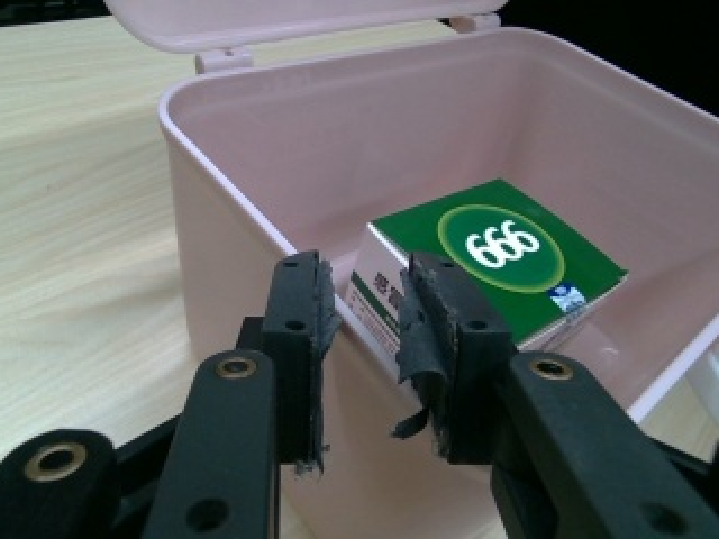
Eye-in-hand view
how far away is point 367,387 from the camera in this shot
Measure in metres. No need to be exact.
0.10
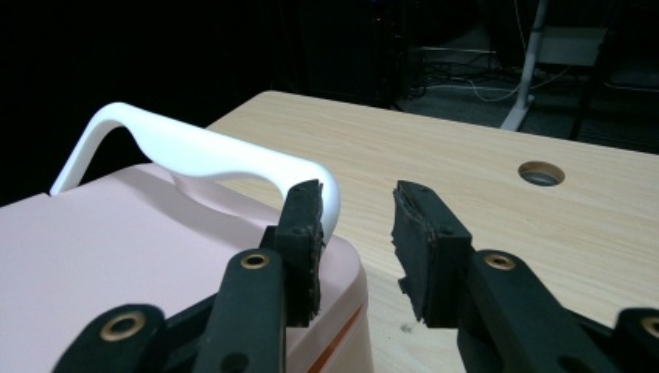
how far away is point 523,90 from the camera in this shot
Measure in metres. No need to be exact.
1.52
